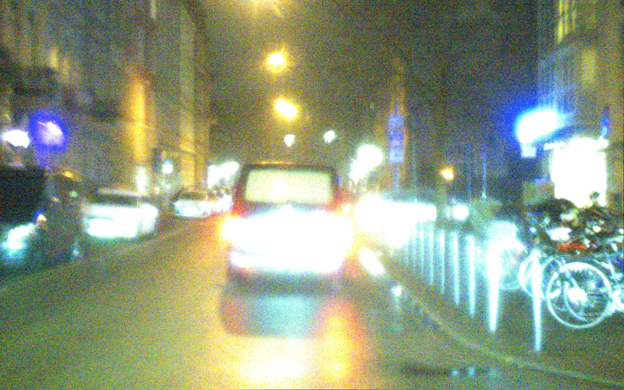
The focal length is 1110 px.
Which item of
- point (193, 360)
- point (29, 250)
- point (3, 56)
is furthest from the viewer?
point (3, 56)

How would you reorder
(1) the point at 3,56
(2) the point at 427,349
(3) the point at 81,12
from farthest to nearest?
(3) the point at 81,12 > (1) the point at 3,56 > (2) the point at 427,349

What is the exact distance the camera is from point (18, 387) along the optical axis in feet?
28.4

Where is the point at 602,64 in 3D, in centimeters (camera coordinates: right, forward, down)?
(1030, 3925, -444)

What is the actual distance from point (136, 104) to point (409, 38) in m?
32.8

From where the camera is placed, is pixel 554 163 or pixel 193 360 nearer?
pixel 193 360

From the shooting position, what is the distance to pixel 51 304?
14463 mm

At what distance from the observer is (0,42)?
33.7 m

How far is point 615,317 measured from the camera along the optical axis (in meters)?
11.7

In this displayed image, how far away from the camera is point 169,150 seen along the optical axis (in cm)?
7156

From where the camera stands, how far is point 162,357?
32.7 feet

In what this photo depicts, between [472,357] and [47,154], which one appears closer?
[472,357]

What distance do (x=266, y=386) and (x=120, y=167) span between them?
46496mm

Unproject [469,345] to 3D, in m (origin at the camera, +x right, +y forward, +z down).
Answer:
(1.57, 10.96, 1.51)

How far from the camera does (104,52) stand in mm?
50966

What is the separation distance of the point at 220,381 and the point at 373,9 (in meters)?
21.1

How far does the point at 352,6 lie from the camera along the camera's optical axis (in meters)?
32.6

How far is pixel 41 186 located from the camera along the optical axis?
2138cm

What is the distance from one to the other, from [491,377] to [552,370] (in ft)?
1.68

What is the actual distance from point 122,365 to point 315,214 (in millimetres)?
7186

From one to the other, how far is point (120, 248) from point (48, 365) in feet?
72.9

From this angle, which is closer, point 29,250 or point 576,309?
point 576,309

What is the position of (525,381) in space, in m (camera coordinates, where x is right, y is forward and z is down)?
(1.76, 9.10, 1.54)
